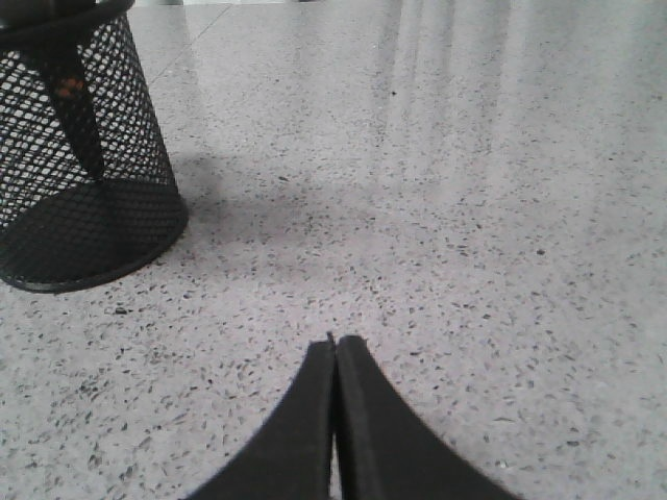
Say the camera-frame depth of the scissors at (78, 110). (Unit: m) I'd estimate 0.181 meters.
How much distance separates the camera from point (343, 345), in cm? Around 10.9 centimeters.
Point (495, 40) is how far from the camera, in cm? Point (495, 40) sits about 41.2 centimeters away.
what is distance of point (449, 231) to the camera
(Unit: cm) 21.9 centimeters or so.
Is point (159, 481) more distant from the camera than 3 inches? Yes.
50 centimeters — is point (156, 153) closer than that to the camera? Yes.
